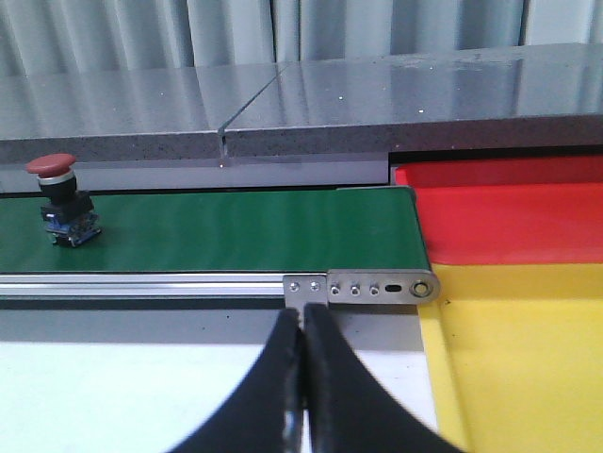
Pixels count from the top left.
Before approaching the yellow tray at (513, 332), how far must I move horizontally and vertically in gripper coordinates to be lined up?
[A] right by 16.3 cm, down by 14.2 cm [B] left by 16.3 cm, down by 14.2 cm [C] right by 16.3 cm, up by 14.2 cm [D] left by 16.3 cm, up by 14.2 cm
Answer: A
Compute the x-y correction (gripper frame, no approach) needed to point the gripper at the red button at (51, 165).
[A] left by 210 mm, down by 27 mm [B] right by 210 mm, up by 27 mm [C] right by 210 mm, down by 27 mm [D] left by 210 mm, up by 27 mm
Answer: A
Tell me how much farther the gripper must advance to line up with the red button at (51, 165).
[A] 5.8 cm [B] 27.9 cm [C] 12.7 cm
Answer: B
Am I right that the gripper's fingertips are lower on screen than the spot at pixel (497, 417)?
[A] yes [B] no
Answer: B
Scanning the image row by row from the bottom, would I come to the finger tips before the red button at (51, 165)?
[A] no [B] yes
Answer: B
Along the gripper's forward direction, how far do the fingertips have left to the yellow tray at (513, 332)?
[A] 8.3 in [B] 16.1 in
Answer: A
